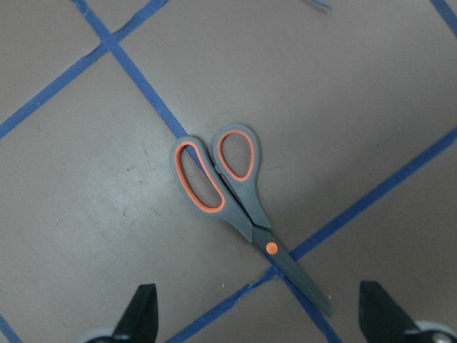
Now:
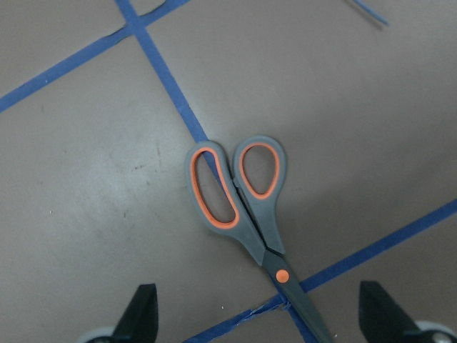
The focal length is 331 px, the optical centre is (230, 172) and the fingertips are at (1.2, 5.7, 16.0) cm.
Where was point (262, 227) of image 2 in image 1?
[247, 206]
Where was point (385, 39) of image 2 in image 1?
[330, 22]
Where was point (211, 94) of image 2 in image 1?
[185, 94]
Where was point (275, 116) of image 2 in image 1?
[244, 105]
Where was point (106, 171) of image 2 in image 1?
[102, 176]
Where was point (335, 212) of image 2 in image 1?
[311, 184]
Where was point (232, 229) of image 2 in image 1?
[220, 211]
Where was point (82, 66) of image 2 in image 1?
[68, 85]
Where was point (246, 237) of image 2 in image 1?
[234, 217]
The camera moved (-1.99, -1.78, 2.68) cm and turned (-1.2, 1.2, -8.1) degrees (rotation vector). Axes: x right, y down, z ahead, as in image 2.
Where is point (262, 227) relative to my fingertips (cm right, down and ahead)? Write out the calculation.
Match in image 1: (247, 206)
Lens distortion: small
With the camera's turn undone = (247, 206) rotated by (1.2, -1.2, 8.1) degrees = (236, 201)
Disparity in x = 236 − 262 = -26 px
Pixels from centre = 236 − 230 = 6 px
Depth = (focal length × move right − pixels from centre × move ahead) ÷ disparity = (331 × (-1.99) − 6 × 2.68) ÷ (-26) = (-658.69 − 16.08) ÷ (-26) = -674.77 ÷ (-26) = 26.0 cm
Right of the camera = (x − centre x) × depth ÷ focal length = (262 − 230) × 26.0 ÷ 331 = 2.5 cm
Down from the camera = (y − centre y) × depth ÷ focal length = (227 − 172) × 26.0 ÷ 331 = 4.3 cm
From the fingertips = (right, down, depth) − fingertips = (2.5, 4.3, 26.0) − (1.2, 5.7, 16.0) = (1.3, -1.4, 10.0) cm
Is that point where the fingertips would close? no
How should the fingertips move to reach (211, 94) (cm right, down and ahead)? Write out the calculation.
Match in image 1: (185, 94)
Lens distortion: small
With the camera's turn undone = (185, 94) rotated by (1.2, -1.2, 8.1) degrees = (190, 80)
Disparity in x = 190 − 211 = -21 px
Pixels from centre = 190 − 230 = -40 px
Depth = (focal length × move right − pixels from centre × move ahead) ÷ disparity = (331 × (-1.99) − (-40) × 2.68) ÷ (-21) = (-658.69 − (-107.2)) ÷ (-21) = -551.49 ÷ (-21) = 26.3 cm
Right of the camera = (x − centre x) × depth ÷ focal length = (211 − 230) × 26.3 ÷ 331 = -1.5 cm
Down from the camera = (y − centre y) × depth ÷ focal length = (94 − 172) × 26.3 ÷ 331 = -6.2 cm
From the fingertips = (right, down, depth) − fingertips = (-1.5, -6.2, 26.3) − (1.2, 5.7, 16.0) = (-2.7, -11.9, 10.3) cm
Is that point where the fingertips would close? no
